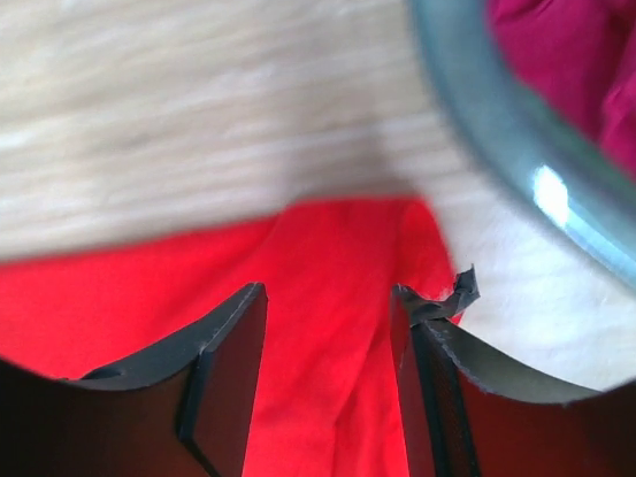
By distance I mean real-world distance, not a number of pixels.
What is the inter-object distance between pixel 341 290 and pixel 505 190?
3.32 inches

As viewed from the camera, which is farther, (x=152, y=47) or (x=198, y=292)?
(x=198, y=292)

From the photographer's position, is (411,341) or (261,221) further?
(261,221)

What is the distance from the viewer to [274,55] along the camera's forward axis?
191 millimetres

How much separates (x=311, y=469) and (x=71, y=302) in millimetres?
153

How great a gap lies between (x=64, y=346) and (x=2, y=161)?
0.102 m

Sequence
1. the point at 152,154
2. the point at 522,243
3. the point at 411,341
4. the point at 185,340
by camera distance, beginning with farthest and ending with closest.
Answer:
the point at 152,154
the point at 522,243
the point at 411,341
the point at 185,340

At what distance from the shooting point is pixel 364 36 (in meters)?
0.182

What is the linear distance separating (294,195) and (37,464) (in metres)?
0.168

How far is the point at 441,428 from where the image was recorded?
3.21 inches

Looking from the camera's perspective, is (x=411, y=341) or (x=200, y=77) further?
(x=200, y=77)

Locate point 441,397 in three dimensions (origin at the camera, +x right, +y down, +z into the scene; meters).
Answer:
(0.023, 0.029, 0.082)

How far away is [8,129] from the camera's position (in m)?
0.223

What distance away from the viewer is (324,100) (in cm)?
19.2

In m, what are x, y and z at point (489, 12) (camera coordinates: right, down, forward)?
(0.066, -0.087, 0.169)

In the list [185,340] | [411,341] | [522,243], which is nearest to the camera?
[185,340]

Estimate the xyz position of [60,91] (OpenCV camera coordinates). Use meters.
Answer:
(-0.120, -0.069, 0.213)

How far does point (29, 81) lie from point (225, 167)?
0.335 ft

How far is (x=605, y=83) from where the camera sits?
0.166m

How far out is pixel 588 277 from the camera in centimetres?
19.1

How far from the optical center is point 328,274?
208 millimetres

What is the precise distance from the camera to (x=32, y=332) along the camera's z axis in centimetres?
25.2

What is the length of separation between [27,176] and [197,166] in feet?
0.298
